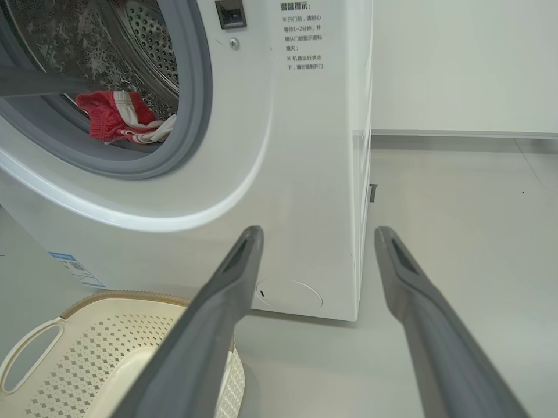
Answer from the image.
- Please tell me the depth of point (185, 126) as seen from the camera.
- 29.4 cm
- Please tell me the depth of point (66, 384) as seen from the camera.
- 41.2 cm
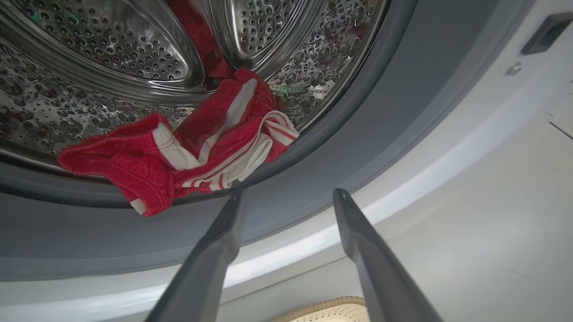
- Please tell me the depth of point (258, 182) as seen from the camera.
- 19.9 cm
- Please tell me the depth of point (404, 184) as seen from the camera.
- 19.3 cm
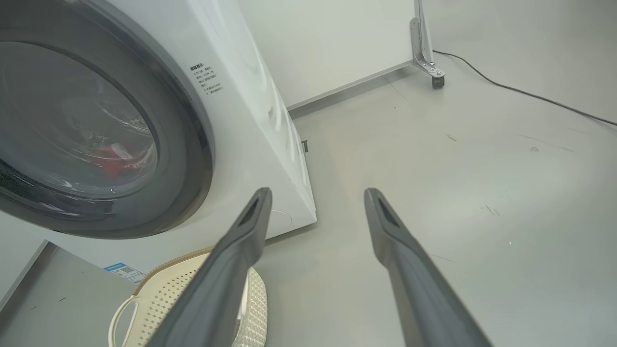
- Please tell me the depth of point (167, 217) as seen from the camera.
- 45.0 cm
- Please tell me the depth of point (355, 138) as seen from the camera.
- 83.5 cm
